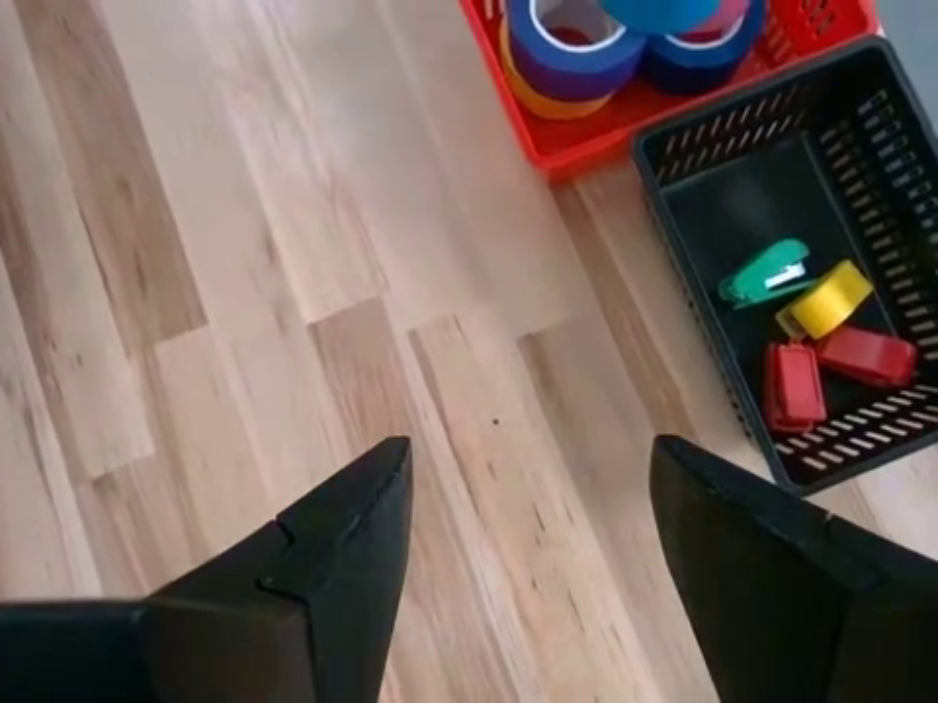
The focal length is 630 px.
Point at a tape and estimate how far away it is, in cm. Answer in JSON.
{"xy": [575, 71], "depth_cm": 26.0}
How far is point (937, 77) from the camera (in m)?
1.19
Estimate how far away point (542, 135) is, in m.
0.31
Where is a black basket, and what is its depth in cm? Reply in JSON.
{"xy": [806, 159], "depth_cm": 29.7}
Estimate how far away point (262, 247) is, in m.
0.31
